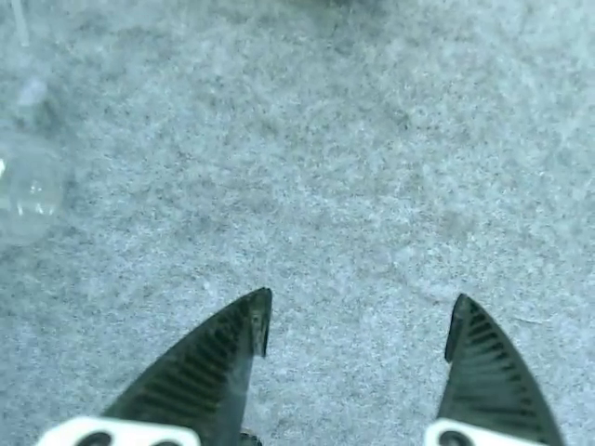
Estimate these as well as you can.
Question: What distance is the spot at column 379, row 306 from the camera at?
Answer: 20.4 cm

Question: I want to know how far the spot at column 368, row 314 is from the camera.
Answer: 20.4 cm

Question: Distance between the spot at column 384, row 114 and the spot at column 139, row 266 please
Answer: 13.0 cm

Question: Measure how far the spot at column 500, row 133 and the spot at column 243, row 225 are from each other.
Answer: 12.6 cm

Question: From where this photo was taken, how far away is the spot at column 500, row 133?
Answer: 19.5 cm

